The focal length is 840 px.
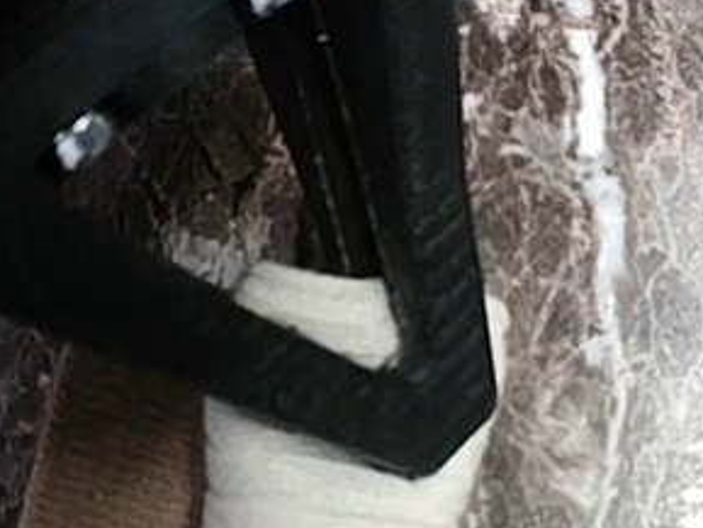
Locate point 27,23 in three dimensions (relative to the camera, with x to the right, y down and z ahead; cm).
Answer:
(-2.4, -1.8, 5.7)

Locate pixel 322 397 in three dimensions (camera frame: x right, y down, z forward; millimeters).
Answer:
(-3, 14, 89)

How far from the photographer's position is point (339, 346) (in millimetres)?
95

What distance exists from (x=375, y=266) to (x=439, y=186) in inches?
0.53

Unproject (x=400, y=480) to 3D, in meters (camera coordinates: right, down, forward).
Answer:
(0.006, 0.025, 0.096)

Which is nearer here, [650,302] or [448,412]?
[448,412]

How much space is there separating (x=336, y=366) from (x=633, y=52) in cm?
8.4

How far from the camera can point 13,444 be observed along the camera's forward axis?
0.131m

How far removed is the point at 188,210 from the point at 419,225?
0.198ft

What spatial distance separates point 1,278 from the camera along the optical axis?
0.208 feet

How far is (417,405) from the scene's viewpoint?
96 mm

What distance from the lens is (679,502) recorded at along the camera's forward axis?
0.119 meters

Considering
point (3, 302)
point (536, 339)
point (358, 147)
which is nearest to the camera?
point (3, 302)

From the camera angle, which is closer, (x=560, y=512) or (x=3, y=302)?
(x=3, y=302)

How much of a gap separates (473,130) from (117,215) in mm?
62

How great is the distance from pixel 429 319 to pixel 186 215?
59 millimetres

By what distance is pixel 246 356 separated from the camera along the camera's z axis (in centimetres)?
8.2

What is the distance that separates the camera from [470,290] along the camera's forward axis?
0.096 meters

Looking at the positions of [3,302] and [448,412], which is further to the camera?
[448,412]

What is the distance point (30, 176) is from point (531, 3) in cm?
10.5

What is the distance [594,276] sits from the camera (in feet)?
0.421

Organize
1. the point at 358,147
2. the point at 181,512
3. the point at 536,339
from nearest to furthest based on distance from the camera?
the point at 358,147 < the point at 181,512 < the point at 536,339

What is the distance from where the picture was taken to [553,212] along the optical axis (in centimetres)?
13.1
